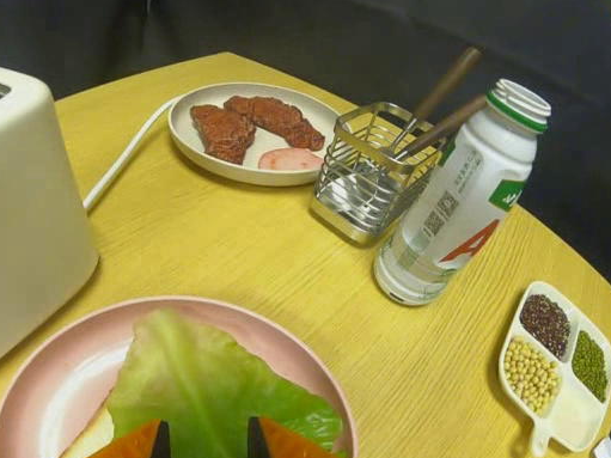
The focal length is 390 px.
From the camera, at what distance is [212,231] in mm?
319

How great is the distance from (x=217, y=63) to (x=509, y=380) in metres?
0.620

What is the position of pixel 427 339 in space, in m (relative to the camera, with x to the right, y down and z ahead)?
(0.100, 0.094, 0.288)

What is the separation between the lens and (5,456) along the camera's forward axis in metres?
0.130

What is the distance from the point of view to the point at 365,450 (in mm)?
214

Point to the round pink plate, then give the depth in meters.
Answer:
(26, 396), 0.162 meters

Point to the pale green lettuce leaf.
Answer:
(199, 389)

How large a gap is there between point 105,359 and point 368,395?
177mm

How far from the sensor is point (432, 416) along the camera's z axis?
240mm

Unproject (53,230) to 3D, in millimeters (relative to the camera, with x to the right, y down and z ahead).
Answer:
(-140, -2, 187)

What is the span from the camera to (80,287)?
0.767 feet

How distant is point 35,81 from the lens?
0.150 meters

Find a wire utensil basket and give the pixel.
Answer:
[370,173]

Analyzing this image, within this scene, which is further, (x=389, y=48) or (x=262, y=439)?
(x=389, y=48)

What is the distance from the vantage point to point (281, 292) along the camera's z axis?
291 mm

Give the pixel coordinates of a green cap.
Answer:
[519,108]

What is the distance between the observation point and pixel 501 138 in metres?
0.195

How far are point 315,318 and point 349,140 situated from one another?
15.5 centimetres

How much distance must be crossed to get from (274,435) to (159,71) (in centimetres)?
57.9

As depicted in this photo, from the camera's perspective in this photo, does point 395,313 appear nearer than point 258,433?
No

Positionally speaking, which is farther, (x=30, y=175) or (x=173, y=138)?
(x=173, y=138)
